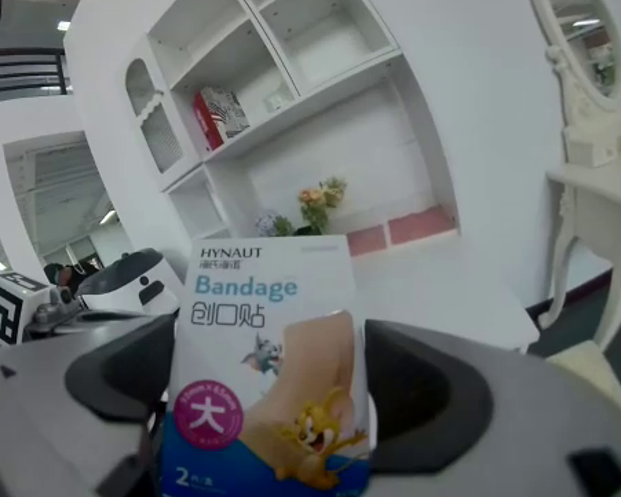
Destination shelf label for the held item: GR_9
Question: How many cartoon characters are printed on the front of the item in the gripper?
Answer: Two

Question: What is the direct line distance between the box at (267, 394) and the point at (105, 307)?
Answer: Close to 126.8 centimetres.

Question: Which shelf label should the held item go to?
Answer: It should go to the shelf labelled GR_9.

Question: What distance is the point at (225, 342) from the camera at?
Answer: Its depth is about 7.8 centimetres.

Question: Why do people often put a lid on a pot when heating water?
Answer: A lid keeps the heat in, so the water boils faster.

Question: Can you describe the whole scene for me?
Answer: A gripper is holding a box of bandages up close to the camera. Behind it, tilted in the view, is a white shelving unit with flowers and a few other items on it. A white dressing table with a mirror is partly visible on the right.

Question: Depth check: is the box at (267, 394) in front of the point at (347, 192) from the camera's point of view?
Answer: yes

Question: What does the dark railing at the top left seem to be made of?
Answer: The railing looks like it is made of metal.

